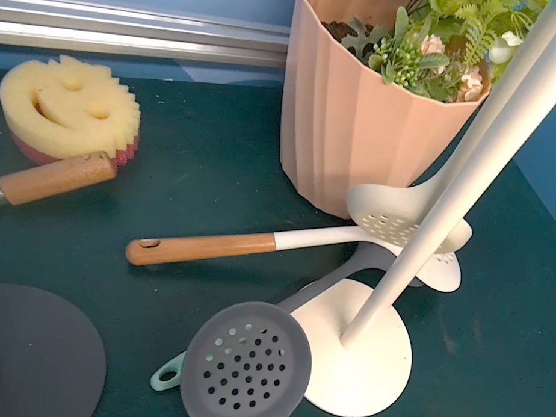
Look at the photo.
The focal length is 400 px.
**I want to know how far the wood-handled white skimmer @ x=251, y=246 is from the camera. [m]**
0.384

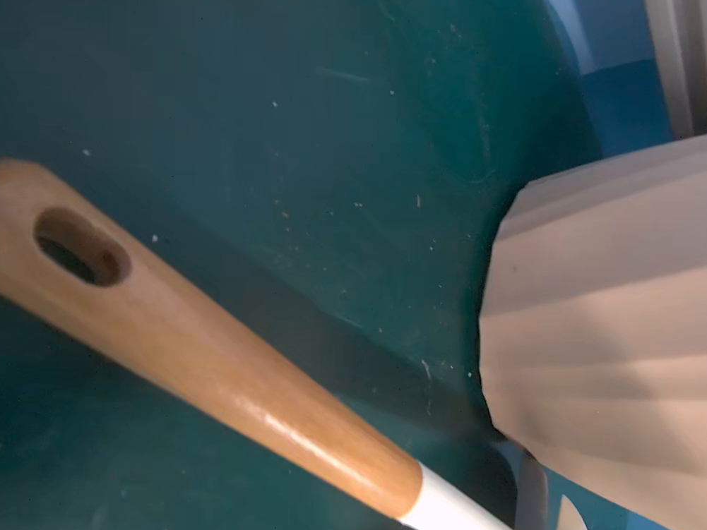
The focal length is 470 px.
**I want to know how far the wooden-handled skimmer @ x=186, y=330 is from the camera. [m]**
0.104

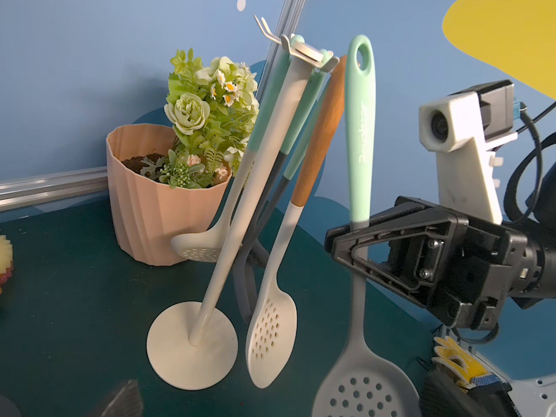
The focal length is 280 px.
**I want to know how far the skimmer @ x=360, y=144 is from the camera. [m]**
0.186

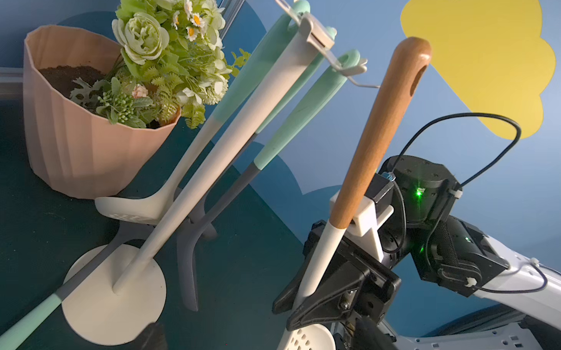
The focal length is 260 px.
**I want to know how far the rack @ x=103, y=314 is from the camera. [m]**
0.321

